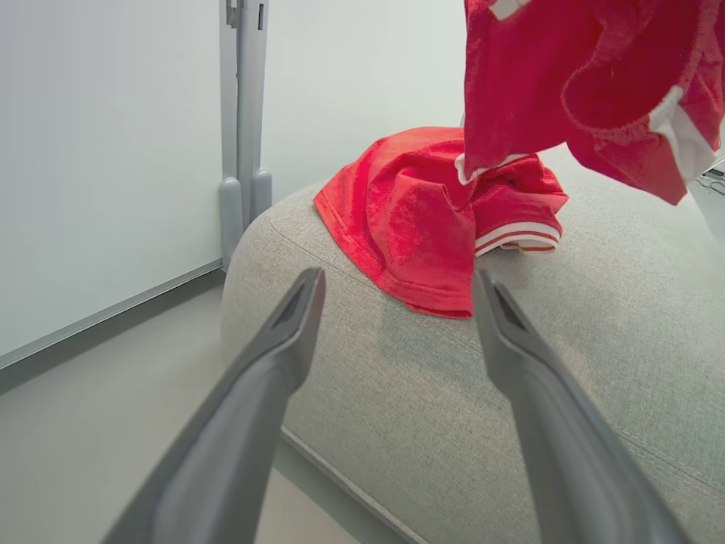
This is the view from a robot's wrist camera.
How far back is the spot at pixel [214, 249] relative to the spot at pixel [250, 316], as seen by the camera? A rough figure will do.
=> 31 centimetres.
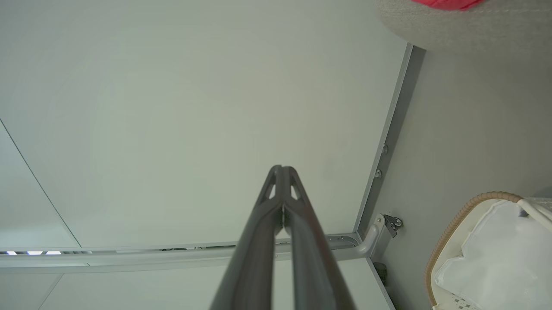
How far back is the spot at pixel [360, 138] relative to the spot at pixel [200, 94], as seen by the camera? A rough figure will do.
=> 11 centimetres.
